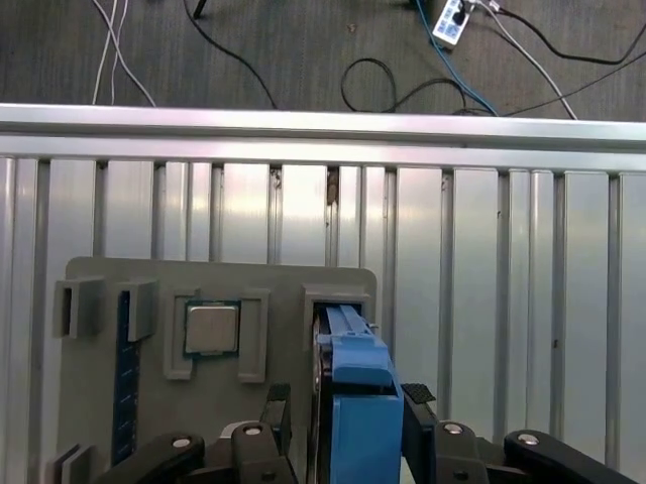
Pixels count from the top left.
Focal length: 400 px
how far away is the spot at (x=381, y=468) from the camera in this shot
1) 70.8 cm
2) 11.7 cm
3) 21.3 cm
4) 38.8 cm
2
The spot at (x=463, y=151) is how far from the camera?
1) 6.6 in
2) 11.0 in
2
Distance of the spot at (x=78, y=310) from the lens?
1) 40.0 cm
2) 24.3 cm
2
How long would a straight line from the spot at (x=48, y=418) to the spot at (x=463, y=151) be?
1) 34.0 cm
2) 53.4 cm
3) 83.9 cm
1
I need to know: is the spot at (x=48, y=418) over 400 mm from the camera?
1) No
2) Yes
1
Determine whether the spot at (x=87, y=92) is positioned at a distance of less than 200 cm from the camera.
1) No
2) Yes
2
